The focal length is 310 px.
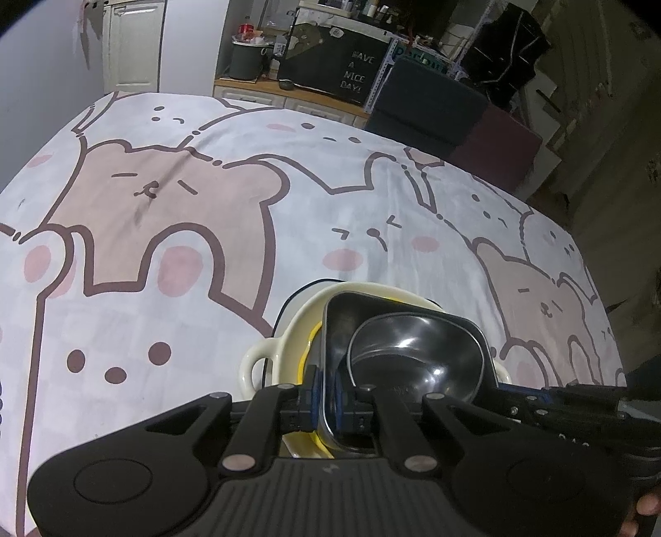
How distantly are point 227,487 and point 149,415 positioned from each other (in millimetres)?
203

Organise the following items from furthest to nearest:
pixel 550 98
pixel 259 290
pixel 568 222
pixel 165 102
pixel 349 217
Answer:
pixel 568 222 → pixel 550 98 → pixel 165 102 → pixel 349 217 → pixel 259 290

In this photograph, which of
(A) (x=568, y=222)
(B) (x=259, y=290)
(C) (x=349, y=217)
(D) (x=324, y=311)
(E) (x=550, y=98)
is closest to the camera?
(D) (x=324, y=311)

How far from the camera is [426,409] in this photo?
0.295ft

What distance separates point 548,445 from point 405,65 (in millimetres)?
1187

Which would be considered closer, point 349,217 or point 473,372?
point 473,372

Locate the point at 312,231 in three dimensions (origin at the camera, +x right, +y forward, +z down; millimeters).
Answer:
(-20, 351, -81)

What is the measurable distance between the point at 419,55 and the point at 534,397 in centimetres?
205.7

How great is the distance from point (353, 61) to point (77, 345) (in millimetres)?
2067

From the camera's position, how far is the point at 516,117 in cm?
159.3

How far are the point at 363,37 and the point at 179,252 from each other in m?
1.934

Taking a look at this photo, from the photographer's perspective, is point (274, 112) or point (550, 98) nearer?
point (274, 112)

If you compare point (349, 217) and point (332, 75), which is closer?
point (349, 217)

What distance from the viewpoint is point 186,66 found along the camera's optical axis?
4.724 ft

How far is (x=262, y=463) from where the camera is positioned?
5.9 centimetres

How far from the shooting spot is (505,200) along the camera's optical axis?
58.6 cm

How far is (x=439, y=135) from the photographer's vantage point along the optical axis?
3.489 feet

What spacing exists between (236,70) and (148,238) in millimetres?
1973

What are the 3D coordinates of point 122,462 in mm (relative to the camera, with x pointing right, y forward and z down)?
(-46, 50, 36)

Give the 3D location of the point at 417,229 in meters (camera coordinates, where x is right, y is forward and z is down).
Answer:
(0.125, 0.418, -0.102)

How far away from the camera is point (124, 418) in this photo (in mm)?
193

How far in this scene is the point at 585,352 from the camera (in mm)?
418

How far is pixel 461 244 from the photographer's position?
17.06 inches
